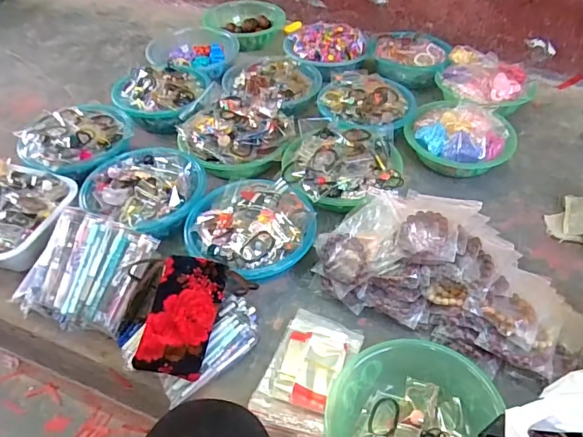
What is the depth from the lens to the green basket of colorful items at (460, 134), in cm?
103.4
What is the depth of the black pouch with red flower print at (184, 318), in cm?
68.7
